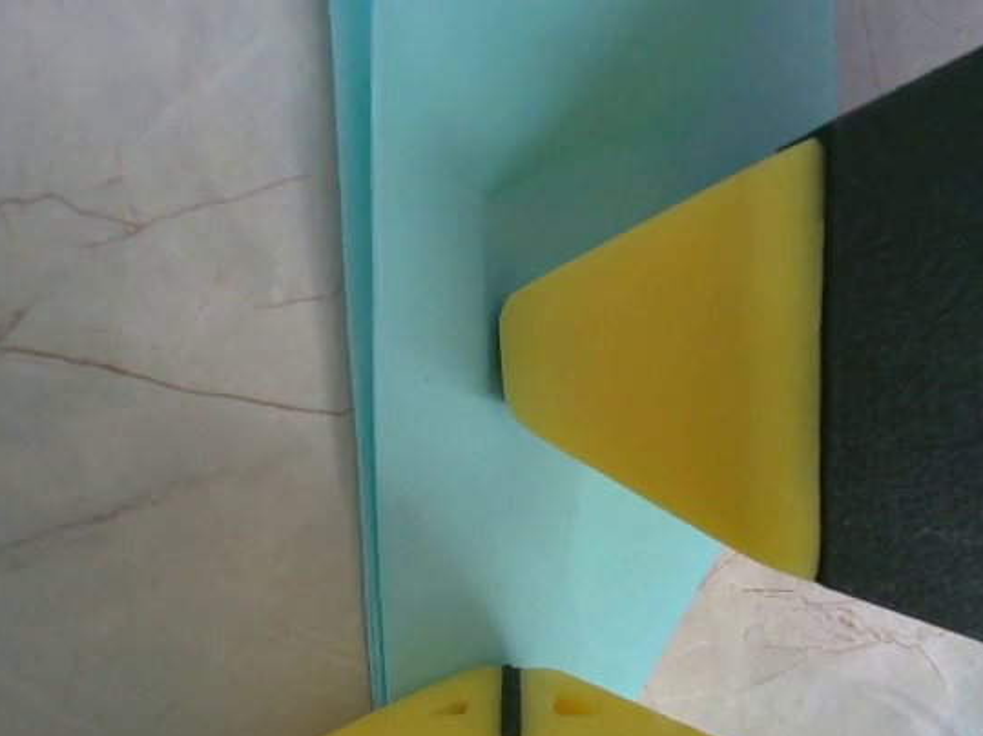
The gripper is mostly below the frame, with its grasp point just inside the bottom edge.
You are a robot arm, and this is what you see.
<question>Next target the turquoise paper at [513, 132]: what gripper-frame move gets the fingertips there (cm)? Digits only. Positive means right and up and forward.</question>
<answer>(0.0, 6.8, 2.3)</answer>
